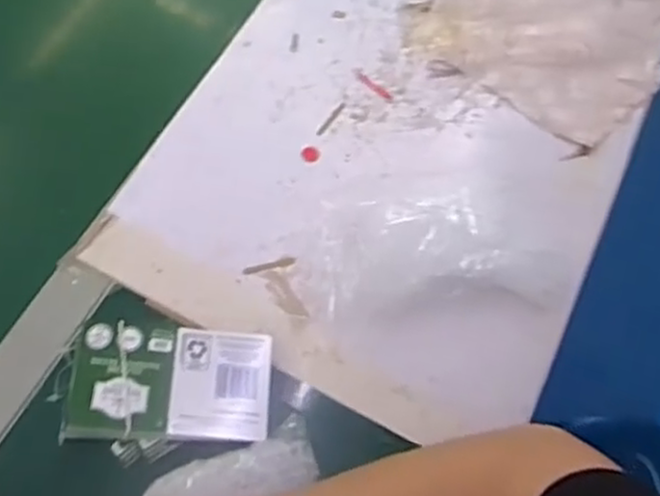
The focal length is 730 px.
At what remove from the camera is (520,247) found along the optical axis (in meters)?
0.553

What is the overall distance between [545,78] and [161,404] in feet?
1.393

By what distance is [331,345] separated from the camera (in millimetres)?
513

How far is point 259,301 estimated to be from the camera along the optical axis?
0.524 meters

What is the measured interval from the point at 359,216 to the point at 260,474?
0.184 metres

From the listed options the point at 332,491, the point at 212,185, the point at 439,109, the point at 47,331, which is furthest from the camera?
the point at 439,109

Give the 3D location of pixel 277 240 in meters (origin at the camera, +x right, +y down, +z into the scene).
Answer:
(-0.041, -0.006, 0.548)

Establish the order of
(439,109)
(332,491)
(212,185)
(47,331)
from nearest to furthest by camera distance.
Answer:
(332,491) → (47,331) → (212,185) → (439,109)

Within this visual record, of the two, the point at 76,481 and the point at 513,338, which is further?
the point at 513,338

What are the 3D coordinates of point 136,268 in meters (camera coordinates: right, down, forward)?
(-0.142, 0.015, 0.521)

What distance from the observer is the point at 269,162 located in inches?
22.62

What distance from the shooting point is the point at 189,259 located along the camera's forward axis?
1.746ft

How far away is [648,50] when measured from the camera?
2.223 feet

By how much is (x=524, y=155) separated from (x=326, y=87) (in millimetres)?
173

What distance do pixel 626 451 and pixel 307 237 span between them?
0.558 meters

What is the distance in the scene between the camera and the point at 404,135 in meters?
0.604

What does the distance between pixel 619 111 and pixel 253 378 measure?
0.389 meters

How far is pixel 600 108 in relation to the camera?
63.6cm

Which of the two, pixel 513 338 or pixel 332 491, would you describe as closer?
pixel 332 491

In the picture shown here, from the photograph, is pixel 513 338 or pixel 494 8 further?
pixel 494 8

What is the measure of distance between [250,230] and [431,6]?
0.281m

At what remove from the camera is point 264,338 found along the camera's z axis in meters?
0.500

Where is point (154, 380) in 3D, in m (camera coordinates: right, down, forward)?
(-0.114, 0.086, 0.468)
